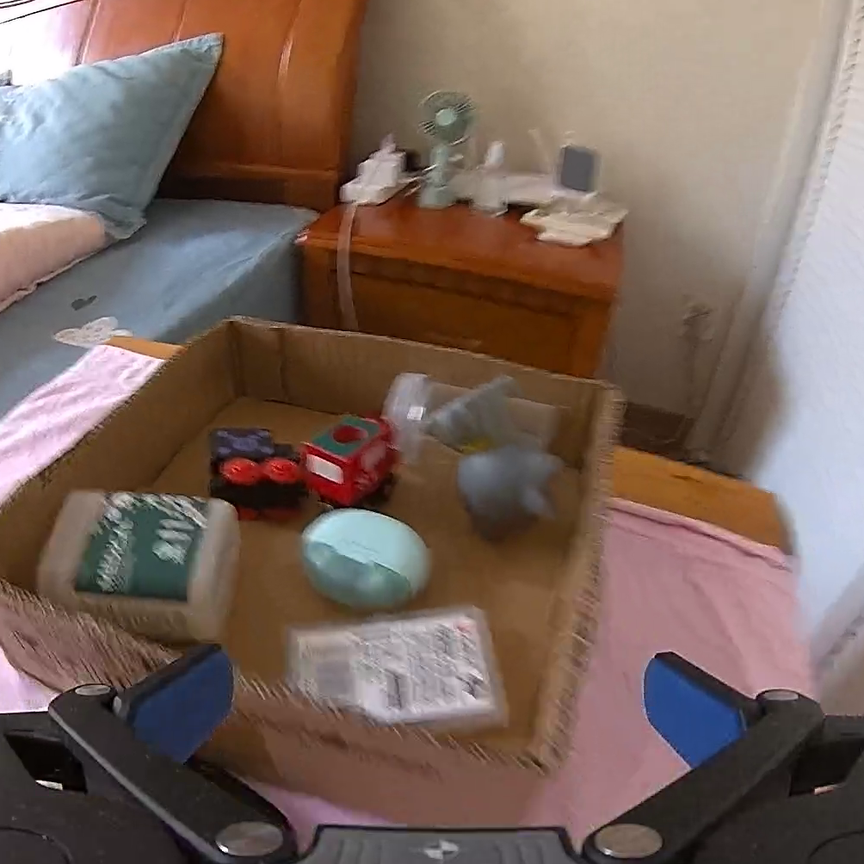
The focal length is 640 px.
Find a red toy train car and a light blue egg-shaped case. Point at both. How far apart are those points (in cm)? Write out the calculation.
Red toy train car: pixel (348, 462), depth ~ 30.1 cm
Light blue egg-shaped case: pixel (366, 558), depth ~ 28.2 cm
Difference in the image plane ~ 4.5 cm
Depth difference = 30.1 - 28.2 = 1.9 cm
Straight-line distance = sqrt(difference in the image plane**2 + depth difference**2) = sqrt(4.5**2 + 1.9**2) = 4.9 cm
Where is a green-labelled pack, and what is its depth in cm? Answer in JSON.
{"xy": [145, 561], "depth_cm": 24.7}
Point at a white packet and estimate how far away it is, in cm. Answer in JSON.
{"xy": [403, 669], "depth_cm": 25.5}
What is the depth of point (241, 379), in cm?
40.8
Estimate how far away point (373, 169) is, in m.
0.95
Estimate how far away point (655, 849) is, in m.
0.05
